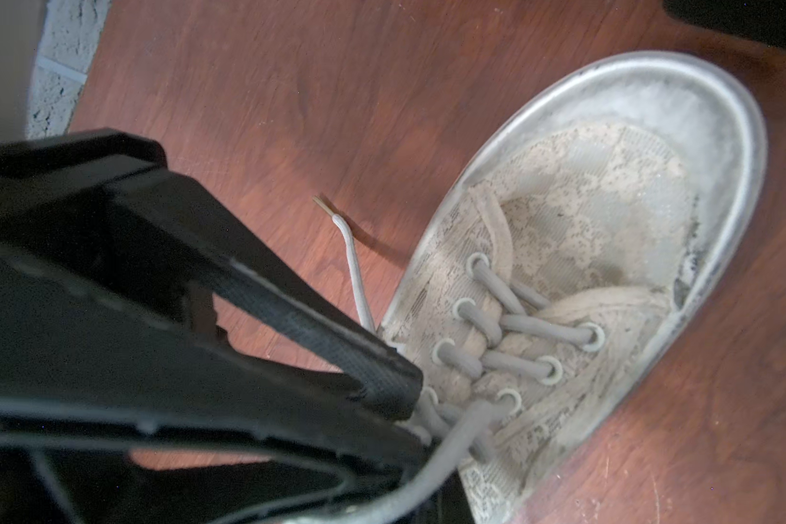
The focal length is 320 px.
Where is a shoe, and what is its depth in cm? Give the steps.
Position in the image: (580, 241)
Edges: (458, 179), (661, 355)
Span in pixels = sqrt((661 - 458)**2 + (355 - 179)**2) = 269 px
Physical span ~ 8.4 cm
Distance from the camera = focal length * physical span / span in pixels = 320 * 8.4 / 269 = 10.0 cm
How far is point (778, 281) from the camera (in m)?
0.12
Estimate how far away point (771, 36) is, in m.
0.11
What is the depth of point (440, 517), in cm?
6.6
